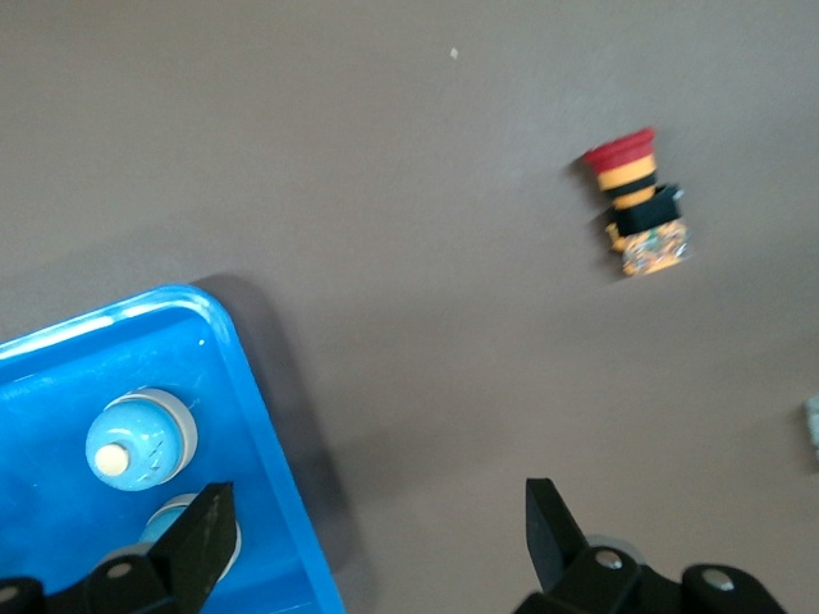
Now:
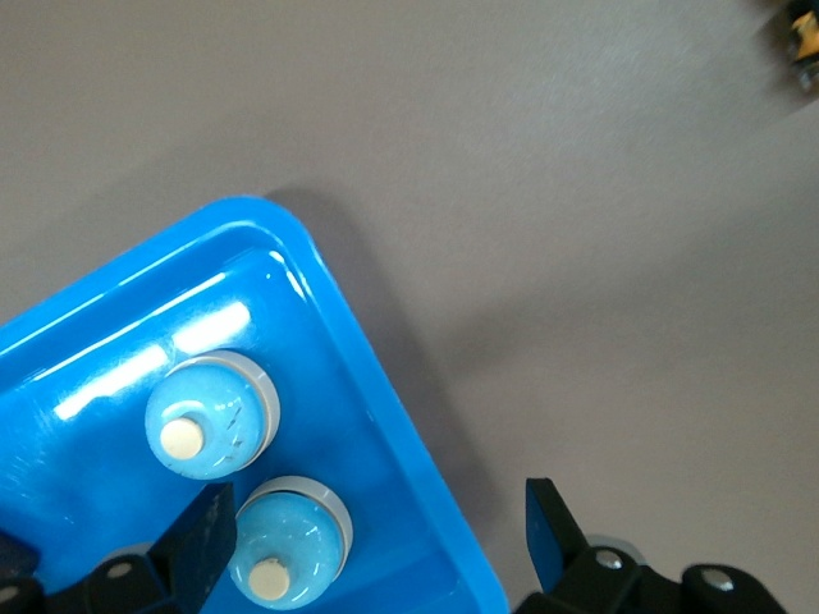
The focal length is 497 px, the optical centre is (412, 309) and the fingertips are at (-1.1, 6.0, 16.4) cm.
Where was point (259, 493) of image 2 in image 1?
[167, 506]
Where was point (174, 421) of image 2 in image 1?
[108, 445]
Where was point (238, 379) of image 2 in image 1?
[164, 416]
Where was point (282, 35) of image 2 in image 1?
[237, 156]
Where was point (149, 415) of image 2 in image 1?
[89, 437]
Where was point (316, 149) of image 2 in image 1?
[250, 246]
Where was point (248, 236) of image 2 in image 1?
[182, 311]
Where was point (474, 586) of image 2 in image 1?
[321, 600]
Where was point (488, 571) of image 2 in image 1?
[333, 590]
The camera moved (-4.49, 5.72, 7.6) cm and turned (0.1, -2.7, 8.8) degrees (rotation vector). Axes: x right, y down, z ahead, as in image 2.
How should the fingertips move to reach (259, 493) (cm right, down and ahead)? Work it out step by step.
Match in image 1: (167, 506)
Lens distortion: small
Corrected for the turn = (167, 506) rotated by (-0.1, 2.7, -8.8) degrees = (227, 536)
Shift in y = 536 - 493 = 43 px
Pixels from centre = 536 - 309 = 227 px
Depth = (focal length · move down - pixels from centre · move ahead) / shift = (497 · 5.72 - 227 · 7.6) / 43 = (2842.84 - 1725.2) / 43 = 1117.64 / 43 = 26.0 cm
Right of the camera = (x - centre x) · depth / focal length = (259 - 412) · 26.0 / 497 = -8.0 cm
Down from the camera = (y - centre y) · depth / focal length = (493 - 309) · 26.0 / 497 = 9.6 cm
Offset = (right, down, depth) - fingertips = (-8.0, 9.6, 26.0) - (-1.1, 6.0, 16.4) = (-6.9, 3.6, 9.6) cm
Between the fingers? no
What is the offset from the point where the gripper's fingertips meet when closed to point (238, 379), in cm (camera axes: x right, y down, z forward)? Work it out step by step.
Match in image 1: (164, 416)
Lens distortion: small
Corrected for the turn = (164, 416) rotated by (-0.1, 2.7, -8.8) degrees = (211, 449)
Shift in y = 449 - 379 = 70 px
Pixels from centre = 449 - 309 = 140 px
Depth = (focal length · move down - pixels from centre · move ahead) / shift = (497 · 5.72 - 140 · 7.6) / 70 = (2842.84 - 1064) / 70 = 1778.84 / 70 = 25.4 cm
Right of the camera = (x - centre x) · depth / focal length = (238 - 412) · 25.4 / 497 = -8.9 cm
Down from the camera = (y - centre y) · depth / focal length = (379 - 309) · 25.4 / 497 = 3.6 cm
Offset = (right, down, depth) - fingertips = (-8.9, 3.6, 25.4) - (-1.1, 6.0, 16.4) = (-7.8, -2.4, 9.0) cm
Between the fingers? no
